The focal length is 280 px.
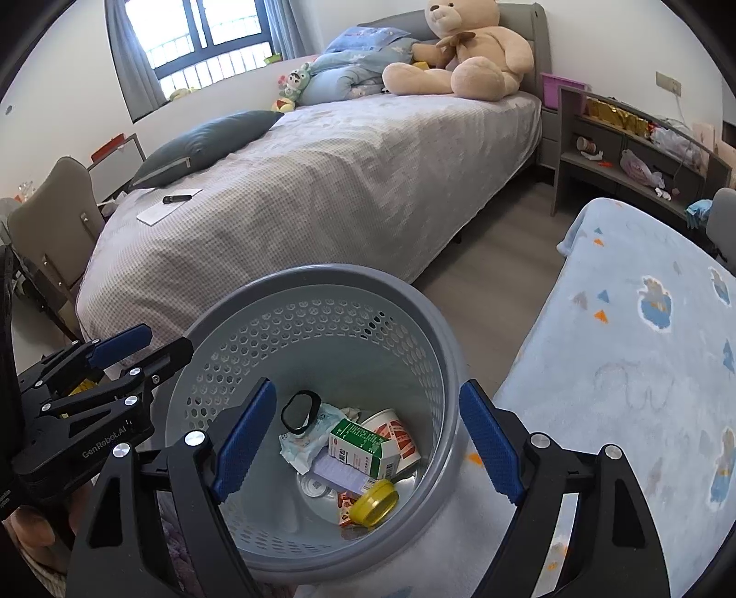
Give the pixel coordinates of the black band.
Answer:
(300,412)

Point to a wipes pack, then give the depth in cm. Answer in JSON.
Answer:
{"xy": [306, 442], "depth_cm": 31.9}

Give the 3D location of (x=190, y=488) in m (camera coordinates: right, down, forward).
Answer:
(-0.045, 0.046, 0.050)

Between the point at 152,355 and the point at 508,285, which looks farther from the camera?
the point at 508,285

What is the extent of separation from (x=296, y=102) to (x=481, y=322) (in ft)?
5.47

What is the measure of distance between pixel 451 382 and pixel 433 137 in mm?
638

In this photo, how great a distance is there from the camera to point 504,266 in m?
0.87

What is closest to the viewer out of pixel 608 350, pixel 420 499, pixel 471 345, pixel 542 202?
pixel 420 499

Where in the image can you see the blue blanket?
(644, 345)

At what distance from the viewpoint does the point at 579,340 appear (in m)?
0.18

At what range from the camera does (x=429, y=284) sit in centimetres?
87.0

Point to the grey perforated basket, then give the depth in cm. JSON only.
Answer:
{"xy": [322, 295], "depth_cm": 27.8}

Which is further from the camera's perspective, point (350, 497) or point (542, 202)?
point (542, 202)

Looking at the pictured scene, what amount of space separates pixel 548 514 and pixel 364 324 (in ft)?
0.81

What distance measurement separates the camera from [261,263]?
0.43 metres

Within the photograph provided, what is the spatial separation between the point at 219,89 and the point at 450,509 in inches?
82.02

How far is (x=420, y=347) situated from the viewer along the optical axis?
221 mm

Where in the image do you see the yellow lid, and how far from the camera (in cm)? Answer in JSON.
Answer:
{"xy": [374, 502], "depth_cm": 26.3}

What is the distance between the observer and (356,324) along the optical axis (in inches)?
11.38

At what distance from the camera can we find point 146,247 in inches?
12.79

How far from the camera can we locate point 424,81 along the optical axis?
2.963 ft

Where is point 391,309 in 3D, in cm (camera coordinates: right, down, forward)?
(1.9, 0.1, 23.9)
